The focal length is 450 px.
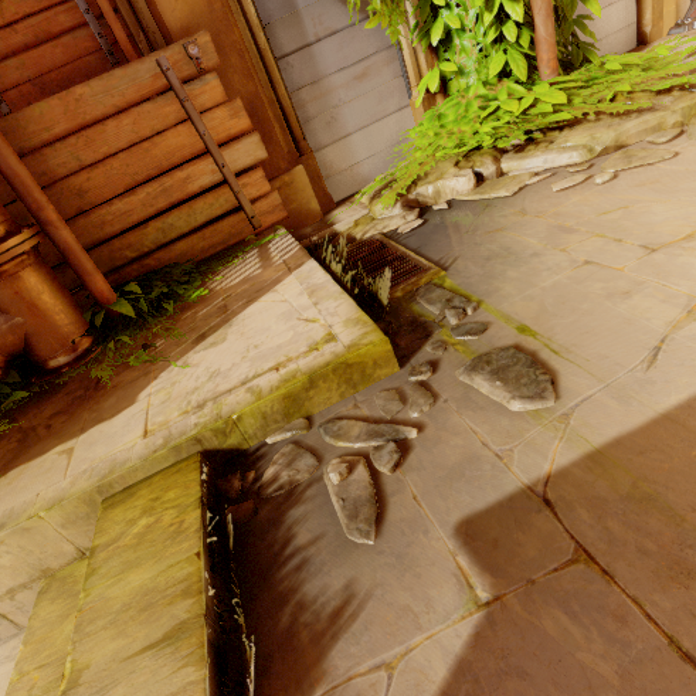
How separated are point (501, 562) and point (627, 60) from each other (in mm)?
4936

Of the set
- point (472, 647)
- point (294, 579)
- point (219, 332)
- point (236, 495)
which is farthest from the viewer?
point (219, 332)

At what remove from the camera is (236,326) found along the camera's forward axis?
2.77 m

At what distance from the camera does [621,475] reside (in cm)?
139

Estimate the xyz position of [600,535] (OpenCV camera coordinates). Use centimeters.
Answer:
(68, 51, 127)

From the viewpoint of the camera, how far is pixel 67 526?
1.97 meters

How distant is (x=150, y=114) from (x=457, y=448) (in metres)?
3.56

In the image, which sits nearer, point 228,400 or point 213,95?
point 228,400

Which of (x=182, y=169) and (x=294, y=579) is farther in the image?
(x=182, y=169)

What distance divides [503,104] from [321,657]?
4.26 meters

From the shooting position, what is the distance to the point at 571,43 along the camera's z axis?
4.59 metres

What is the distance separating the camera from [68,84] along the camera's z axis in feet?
11.5

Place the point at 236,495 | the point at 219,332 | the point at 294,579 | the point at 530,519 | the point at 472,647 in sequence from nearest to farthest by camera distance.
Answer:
the point at 472,647
the point at 530,519
the point at 294,579
the point at 236,495
the point at 219,332

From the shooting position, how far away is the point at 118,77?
341 cm

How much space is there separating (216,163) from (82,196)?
1120 mm

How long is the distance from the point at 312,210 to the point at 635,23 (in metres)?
4.39

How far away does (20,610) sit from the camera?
82.0 inches

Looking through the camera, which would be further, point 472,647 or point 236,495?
point 236,495

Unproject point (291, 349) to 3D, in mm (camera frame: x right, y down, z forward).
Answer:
(-294, 8, 2294)

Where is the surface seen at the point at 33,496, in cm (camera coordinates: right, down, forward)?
(-146, 69, 202)

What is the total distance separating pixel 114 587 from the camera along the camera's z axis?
1.53m

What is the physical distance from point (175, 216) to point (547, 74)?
139 inches

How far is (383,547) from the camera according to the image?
4.76 feet
